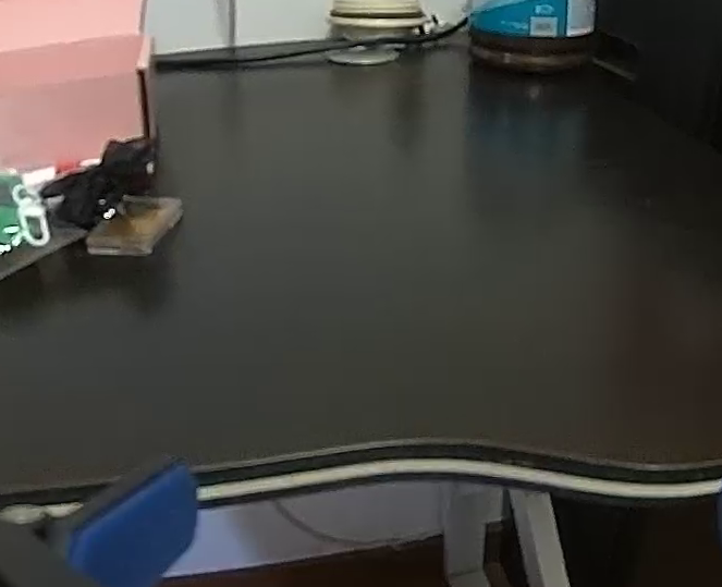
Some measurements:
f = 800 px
**Question:** Give me the range from the camera to the surface at (612, 43). [cm] Reply in plain English.
**Answer:** Around 60.4 cm.

**Question:** Give me the range from the camera to the surface at (269, 340). [cm] Reply in plain English.
**Answer:** Around 27.8 cm.

**Question:** Give me the range from the camera to the surface at (489, 512). [cm] Reply in plain English.
**Answer:** Around 98.4 cm.

**Question:** Give me the range from the camera to the surface at (159, 161). [cm] Reply in plain English.
**Answer:** Around 44.0 cm.

**Question:** Give me the range from the camera to the surface at (646, 359). [cm] Reply in plain English.
**Answer:** Around 25.7 cm.

